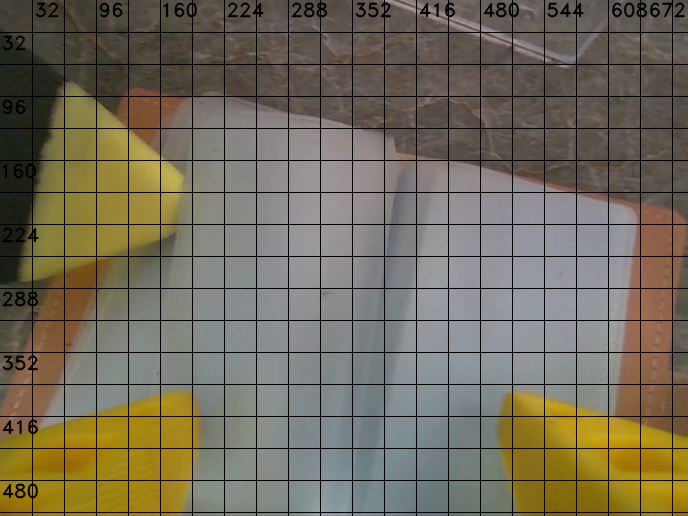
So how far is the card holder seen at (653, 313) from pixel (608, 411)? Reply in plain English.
Straight-line distance, the card holder seen at (653, 313) to pixel (608, 411): 30 millimetres.

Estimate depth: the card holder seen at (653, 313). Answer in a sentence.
The range from the camera to the card holder seen at (653, 313) is 113 millimetres.

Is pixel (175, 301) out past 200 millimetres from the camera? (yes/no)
No

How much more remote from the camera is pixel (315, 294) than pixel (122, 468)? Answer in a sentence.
Behind pixel (122, 468), at a greater camera distance, sits pixel (315, 294), by 36 millimetres.

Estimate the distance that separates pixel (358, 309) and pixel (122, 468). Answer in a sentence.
Measured in 3D, the distance from pixel (358, 309) to pixel (122, 468) is 57 millimetres.

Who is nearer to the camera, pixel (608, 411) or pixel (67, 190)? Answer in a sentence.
Checking pixel (608, 411) against pixel (67, 190), the one with less depth is pixel (67, 190).

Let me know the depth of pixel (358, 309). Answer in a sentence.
The photo places pixel (358, 309) at a depth of 102 millimetres.

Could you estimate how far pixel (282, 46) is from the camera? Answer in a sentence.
The distance between the lens and pixel (282, 46) is 126 millimetres.

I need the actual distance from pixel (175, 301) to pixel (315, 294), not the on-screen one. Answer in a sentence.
The direct distance between pixel (175, 301) and pixel (315, 294) works out to 34 millimetres.

